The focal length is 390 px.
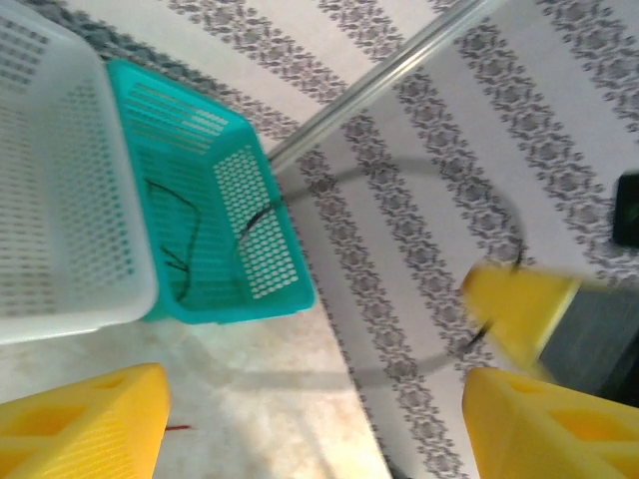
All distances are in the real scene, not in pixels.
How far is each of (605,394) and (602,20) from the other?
687 millimetres

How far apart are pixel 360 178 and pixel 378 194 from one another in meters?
0.056

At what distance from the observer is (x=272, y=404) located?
1.835 feet

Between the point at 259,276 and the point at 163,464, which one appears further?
the point at 259,276

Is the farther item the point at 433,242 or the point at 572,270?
the point at 433,242

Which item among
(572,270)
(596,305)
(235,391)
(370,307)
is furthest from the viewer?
(370,307)

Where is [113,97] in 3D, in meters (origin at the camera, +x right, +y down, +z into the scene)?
(-0.228, -0.166, 0.444)

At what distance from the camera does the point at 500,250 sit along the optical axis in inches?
26.49

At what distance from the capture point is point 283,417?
564mm

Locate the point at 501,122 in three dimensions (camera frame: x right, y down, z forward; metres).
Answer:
(0.328, -0.210, 0.678)

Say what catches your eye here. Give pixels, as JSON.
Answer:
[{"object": "black cable", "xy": [191, 245]}]

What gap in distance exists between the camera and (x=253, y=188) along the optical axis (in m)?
0.650

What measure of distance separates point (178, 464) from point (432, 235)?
552 mm

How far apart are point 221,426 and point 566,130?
67.5 cm

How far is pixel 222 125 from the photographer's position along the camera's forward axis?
651 mm

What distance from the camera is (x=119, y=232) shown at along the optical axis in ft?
1.284

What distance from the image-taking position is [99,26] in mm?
503

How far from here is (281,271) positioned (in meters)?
0.603
